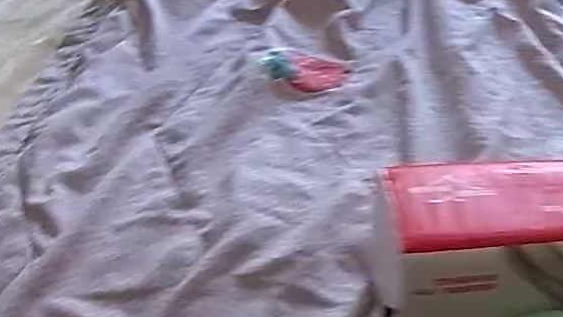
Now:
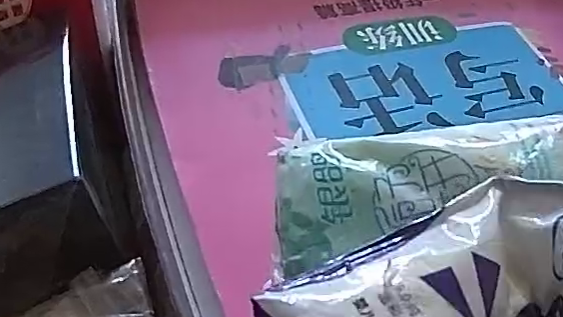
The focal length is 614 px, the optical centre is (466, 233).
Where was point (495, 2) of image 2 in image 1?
out of view
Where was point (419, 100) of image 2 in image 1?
out of view
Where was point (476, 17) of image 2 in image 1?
out of view
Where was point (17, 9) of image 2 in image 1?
out of view
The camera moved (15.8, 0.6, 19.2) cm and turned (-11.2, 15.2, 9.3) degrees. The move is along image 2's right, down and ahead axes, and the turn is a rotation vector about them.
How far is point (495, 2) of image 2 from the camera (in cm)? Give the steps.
Match in image 1: out of view, so can't triangulate
Depth by eye ≈ 27.8 cm
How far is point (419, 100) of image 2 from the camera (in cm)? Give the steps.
Match in image 1: out of view, so can't triangulate
Depth by eye ≈ 22.6 cm
